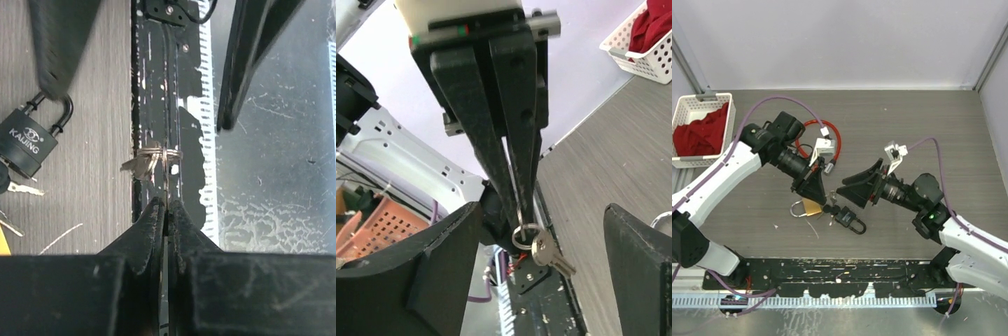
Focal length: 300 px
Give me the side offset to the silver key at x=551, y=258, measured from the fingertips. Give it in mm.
6 mm to the right.
